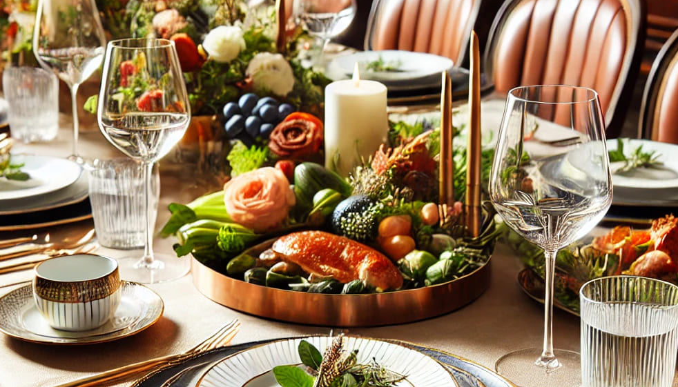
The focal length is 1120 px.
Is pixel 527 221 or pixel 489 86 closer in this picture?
pixel 527 221

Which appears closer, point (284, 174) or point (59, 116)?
point (284, 174)

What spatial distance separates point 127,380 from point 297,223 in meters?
0.33

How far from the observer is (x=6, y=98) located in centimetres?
187

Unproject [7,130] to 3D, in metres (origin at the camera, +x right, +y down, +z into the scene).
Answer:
(-0.59, -0.11, 2.00)

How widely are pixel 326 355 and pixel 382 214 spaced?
1.01ft

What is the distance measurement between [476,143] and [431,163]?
12 centimetres

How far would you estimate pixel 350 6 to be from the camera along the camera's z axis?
87.2 inches

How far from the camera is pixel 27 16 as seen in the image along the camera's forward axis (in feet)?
7.31

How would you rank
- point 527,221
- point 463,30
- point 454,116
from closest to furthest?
point 527,221, point 454,116, point 463,30

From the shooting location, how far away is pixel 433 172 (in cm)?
135

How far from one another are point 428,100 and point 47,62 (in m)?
0.81

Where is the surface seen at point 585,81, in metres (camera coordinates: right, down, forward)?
(0.53, -0.24, 2.42)

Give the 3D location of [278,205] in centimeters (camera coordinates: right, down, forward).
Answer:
(-7, 1, 124)

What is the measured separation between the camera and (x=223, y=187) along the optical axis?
5.35 ft

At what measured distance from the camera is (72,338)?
108 cm

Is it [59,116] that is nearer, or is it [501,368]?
[501,368]

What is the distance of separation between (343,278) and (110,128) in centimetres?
32

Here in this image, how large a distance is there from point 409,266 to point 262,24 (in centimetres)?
75

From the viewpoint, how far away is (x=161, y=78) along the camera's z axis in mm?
1267

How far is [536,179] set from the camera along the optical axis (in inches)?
38.0

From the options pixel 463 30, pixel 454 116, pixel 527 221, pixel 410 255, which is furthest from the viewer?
pixel 463 30

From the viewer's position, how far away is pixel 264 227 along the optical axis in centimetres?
125
